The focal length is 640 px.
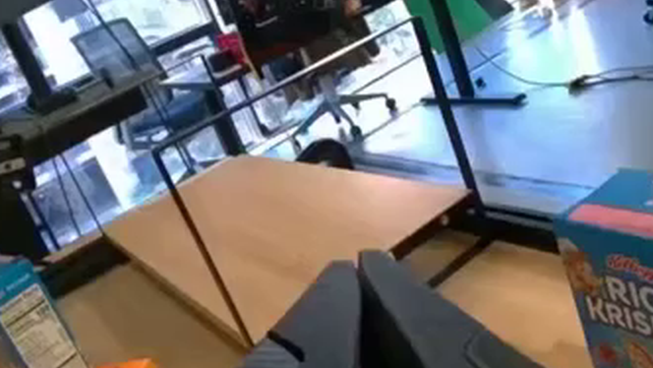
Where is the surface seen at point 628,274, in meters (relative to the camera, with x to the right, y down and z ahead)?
(0.110, 0.033, 0.238)

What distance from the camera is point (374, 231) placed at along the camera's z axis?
1.555 feet

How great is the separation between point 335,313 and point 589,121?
2988 mm

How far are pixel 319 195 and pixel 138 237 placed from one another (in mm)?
215

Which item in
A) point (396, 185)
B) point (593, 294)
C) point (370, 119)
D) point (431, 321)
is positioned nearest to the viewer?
point (431, 321)

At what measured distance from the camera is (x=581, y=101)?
3069 mm

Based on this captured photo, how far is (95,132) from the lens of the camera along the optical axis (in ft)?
3.968

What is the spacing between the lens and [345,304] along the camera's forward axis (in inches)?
3.24

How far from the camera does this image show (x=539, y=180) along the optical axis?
2514 millimetres

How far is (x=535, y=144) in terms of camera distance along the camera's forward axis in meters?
2.829

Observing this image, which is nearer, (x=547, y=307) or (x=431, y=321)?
(x=431, y=321)

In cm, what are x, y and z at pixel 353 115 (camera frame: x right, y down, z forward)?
(16.8, -45.0, 416.6)

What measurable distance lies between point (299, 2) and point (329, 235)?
2212 millimetres

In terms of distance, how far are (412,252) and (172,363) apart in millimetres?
206

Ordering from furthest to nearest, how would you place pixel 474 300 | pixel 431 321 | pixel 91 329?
pixel 91 329 → pixel 474 300 → pixel 431 321

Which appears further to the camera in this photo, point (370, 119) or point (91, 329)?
point (370, 119)

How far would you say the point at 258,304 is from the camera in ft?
1.442

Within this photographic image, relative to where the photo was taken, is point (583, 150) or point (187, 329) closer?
point (187, 329)

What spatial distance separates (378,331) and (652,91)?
3.158 metres

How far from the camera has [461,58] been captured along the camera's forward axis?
365.9 cm

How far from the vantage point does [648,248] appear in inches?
8.80

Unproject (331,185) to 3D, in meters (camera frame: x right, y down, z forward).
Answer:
(0.004, 0.002, 0.592)

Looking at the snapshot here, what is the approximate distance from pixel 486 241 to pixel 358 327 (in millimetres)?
417
